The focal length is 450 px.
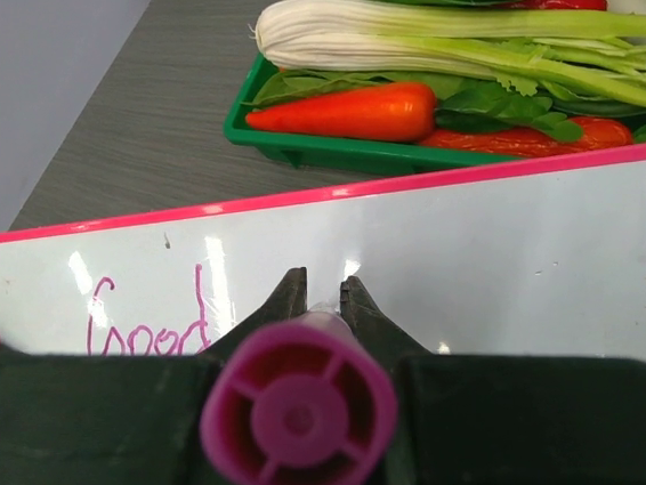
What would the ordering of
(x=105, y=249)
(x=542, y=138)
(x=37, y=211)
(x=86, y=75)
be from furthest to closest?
(x=86, y=75) > (x=37, y=211) > (x=542, y=138) > (x=105, y=249)

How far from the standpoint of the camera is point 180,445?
0.122ft

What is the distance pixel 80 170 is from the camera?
59.0 cm

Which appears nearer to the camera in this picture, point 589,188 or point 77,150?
point 589,188

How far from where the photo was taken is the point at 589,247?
0.516ft

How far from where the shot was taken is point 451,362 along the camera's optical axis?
0.034 m

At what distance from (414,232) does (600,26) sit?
22.2 cm

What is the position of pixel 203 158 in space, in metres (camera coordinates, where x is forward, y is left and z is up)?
(0.500, 0.133, 0.095)

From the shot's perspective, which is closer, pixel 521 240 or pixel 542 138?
pixel 521 240

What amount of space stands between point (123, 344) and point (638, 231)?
23.9 centimetres

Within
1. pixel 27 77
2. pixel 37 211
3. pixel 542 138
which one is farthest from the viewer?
pixel 27 77

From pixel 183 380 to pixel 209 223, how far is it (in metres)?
0.180

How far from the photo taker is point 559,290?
0.532 feet

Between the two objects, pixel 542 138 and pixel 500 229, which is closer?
pixel 500 229

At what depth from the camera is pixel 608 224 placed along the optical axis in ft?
0.507

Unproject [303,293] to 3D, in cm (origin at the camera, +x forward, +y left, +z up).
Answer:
(12.6, 0.6, -1.4)

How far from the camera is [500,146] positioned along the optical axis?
1.000ft

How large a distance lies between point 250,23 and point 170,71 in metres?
0.126

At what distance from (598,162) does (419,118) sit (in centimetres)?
17.1

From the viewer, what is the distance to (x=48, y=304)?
255 millimetres

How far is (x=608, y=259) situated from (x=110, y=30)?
2.595 feet

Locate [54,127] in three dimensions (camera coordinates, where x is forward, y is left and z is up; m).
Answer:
(0.680, 0.411, 0.176)

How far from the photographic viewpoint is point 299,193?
195 millimetres
